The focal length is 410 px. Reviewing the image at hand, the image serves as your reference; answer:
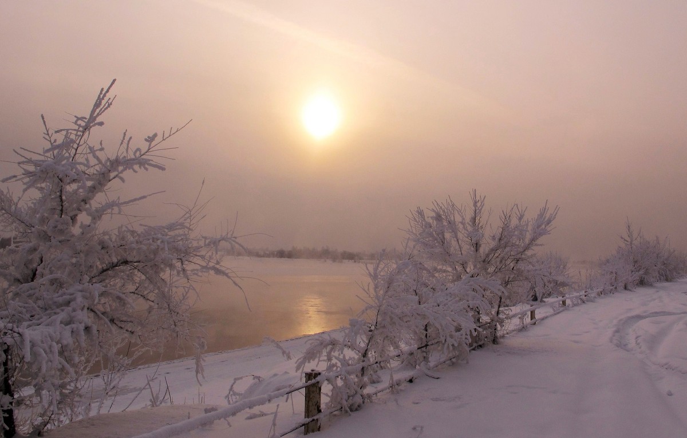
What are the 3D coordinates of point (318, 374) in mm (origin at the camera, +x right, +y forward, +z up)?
(-296, 4898, -1850)

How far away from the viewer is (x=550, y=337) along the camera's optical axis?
453 inches

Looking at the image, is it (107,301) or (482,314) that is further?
(482,314)

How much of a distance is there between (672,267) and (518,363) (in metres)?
47.1

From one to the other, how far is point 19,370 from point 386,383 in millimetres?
5056

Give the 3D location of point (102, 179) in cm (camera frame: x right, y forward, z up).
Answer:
(-254, 433, 42)

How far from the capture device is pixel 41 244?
4051 mm

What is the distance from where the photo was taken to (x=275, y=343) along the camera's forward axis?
18.7ft

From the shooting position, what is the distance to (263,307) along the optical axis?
31938mm

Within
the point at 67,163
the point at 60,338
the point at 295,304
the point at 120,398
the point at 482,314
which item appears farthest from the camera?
the point at 295,304

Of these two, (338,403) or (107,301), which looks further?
(338,403)

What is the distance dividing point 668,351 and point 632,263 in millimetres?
30499

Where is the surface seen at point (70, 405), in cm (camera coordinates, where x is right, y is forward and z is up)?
(-318, 480, -217)

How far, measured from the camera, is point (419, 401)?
602cm

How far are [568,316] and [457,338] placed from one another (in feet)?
37.1

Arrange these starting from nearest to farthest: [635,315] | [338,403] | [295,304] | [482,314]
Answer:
[338,403]
[482,314]
[635,315]
[295,304]

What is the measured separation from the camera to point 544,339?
11.2m

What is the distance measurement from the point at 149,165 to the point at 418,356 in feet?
18.4

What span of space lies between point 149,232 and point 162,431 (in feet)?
6.76

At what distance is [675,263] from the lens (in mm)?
46219

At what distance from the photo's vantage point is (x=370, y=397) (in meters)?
5.95

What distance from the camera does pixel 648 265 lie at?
3525 cm
